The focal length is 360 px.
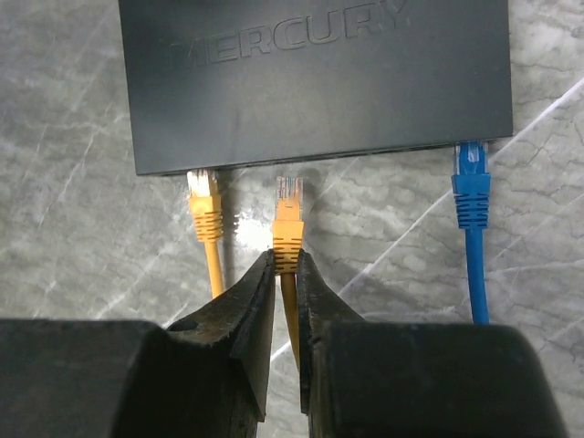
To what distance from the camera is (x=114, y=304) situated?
207 mm

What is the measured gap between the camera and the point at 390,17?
0.437 ft

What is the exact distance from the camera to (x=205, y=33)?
152mm

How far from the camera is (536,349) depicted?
15.4 cm

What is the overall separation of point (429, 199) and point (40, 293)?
0.233 meters

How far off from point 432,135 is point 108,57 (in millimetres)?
175

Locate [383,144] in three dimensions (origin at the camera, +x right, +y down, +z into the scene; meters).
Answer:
(0.033, -0.028, 0.139)

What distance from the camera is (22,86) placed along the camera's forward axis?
210mm

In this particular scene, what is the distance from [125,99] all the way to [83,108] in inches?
1.12

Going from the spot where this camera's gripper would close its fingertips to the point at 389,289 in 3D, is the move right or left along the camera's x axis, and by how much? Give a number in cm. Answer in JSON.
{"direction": "right", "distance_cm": 4.8}

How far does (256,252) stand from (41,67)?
0.167m

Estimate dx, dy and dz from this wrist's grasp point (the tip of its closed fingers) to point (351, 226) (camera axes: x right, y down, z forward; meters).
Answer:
(0.030, -0.014, 0.020)

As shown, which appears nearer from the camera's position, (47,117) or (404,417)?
(404,417)

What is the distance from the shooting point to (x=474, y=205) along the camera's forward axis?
5.53 inches

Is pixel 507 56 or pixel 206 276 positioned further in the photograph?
pixel 206 276

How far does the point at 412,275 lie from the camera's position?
16.4cm

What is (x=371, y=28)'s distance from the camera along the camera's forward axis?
0.443 ft

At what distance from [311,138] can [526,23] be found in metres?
0.099

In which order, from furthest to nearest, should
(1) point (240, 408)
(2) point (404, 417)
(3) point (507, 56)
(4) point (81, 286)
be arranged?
(4) point (81, 286), (3) point (507, 56), (1) point (240, 408), (2) point (404, 417)

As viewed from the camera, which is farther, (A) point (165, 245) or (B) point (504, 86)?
(A) point (165, 245)

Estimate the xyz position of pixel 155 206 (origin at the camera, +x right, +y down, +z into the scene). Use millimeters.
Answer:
(-78, -6, 195)

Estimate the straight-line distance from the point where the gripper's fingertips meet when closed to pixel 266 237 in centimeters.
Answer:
3.4

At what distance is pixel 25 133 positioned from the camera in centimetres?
21.3

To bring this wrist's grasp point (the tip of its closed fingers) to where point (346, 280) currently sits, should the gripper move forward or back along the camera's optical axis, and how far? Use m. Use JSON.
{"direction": "forward", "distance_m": 0.023}

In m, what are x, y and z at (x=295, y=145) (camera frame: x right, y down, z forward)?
(-0.001, -0.029, 0.147)

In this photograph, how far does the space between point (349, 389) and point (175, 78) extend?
159 millimetres

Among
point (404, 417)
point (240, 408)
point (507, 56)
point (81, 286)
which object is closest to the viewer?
point (404, 417)
